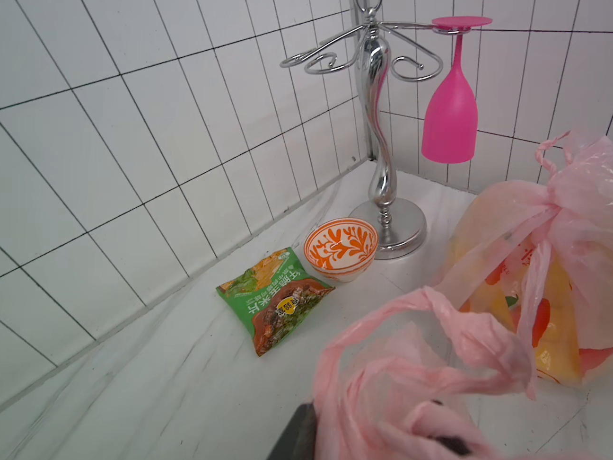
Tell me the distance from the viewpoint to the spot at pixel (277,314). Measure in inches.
around 17.3 inches
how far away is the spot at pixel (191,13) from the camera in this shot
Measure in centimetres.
around 49.7 centimetres
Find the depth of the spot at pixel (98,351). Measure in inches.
around 19.6 inches
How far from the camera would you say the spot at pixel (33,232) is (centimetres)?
around 48.7 centimetres
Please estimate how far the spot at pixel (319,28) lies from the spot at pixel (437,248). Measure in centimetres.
around 44.9 centimetres
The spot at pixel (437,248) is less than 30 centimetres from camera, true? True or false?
false
